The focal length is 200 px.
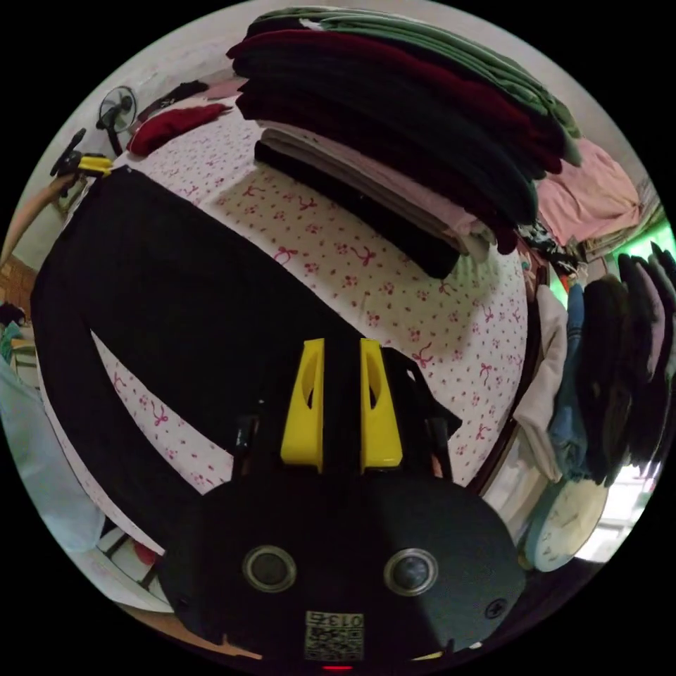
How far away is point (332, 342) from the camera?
0.20 meters

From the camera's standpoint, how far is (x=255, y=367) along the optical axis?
7.24 inches

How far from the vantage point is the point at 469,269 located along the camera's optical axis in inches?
10.09

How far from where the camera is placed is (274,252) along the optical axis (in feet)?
0.69

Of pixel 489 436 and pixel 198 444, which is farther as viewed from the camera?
pixel 489 436

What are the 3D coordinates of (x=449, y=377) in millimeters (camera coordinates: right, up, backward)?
(139, -43, -224)

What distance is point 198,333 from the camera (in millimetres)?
178

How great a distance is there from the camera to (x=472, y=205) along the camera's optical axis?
0.12 metres

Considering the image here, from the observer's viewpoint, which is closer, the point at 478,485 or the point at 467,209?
the point at 467,209

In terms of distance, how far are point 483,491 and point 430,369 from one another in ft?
0.68

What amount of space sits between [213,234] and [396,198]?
0.22 metres

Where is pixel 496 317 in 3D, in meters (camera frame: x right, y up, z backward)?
(0.250, 0.040, -0.253)

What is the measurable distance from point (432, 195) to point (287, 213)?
0.18m

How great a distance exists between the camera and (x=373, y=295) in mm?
222

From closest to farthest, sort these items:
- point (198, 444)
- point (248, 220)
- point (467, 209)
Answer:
point (467, 209) < point (198, 444) < point (248, 220)

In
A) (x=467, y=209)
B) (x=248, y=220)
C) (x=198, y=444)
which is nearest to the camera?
(x=467, y=209)

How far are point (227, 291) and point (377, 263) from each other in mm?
177

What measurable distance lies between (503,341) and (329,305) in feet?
0.91

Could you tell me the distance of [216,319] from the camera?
183mm

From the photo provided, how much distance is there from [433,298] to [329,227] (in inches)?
6.32

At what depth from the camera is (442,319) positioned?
0.764 ft

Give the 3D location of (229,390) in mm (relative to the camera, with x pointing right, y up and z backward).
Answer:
(-110, -47, -177)

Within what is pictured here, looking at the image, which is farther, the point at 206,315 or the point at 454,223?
the point at 206,315
